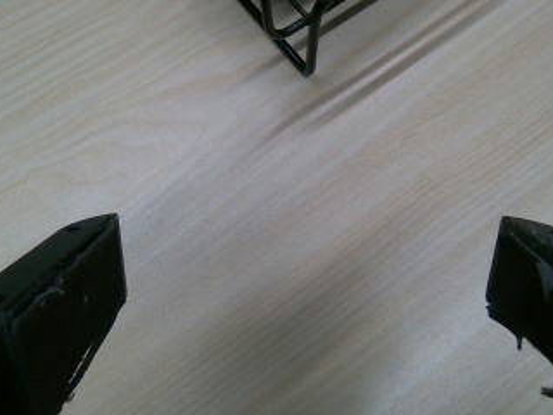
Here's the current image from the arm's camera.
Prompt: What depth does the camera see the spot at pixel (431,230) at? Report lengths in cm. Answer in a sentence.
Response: From where the picture was taken, the spot at pixel (431,230) is about 14.6 cm away.

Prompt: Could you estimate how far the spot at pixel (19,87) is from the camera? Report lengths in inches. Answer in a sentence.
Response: The estimated depth of the spot at pixel (19,87) from the camera is 6.4 in.

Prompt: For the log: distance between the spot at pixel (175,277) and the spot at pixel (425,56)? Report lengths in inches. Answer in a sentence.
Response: The spot at pixel (175,277) and the spot at pixel (425,56) are 5.6 in apart.

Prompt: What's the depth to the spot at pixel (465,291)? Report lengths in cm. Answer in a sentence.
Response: Measured from the camera, the spot at pixel (465,291) is 14.0 cm away.

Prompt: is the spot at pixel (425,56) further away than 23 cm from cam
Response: No

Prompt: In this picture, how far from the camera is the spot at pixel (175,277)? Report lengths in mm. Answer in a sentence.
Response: The range from the camera to the spot at pixel (175,277) is 141 mm.

